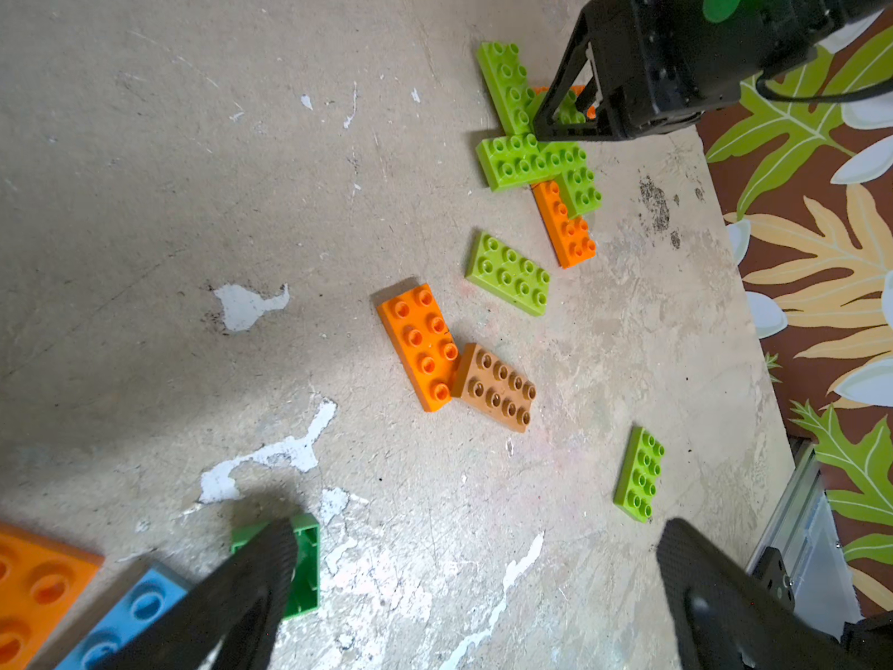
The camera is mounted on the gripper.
Prompt: If a waterline drawn on the image rose steadily from its bottom edge, which of the part-built pinwheel or the blue brick located at [124, 609] would it reach first? Return JSON.
Response: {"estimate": "the blue brick"}

Prompt: If this photo were rotated 90 degrees counterclockwise, would the part-built pinwheel end up below or above the dark green square brick located at [308, 573]? Return JSON.
Response: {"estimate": "above"}

Prompt: To drag a selection box from the center of the dark green square brick located at [308, 573] to the center of the part-built pinwheel in top-origin pixel coordinates, would the y displacement be positive or negative? Return JSON.
Response: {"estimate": "negative"}

Prompt: Would pushing the part-built pinwheel to the right, as seen from the camera, move it toward the blue brick located at [124, 609]? Return JSON.
Response: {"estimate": "no"}

Prompt: If a rail moved the gripper sideways until it reached the blue brick located at [124, 609], would it carry the gripper left or right in the camera image? Return JSON.
Response: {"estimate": "left"}

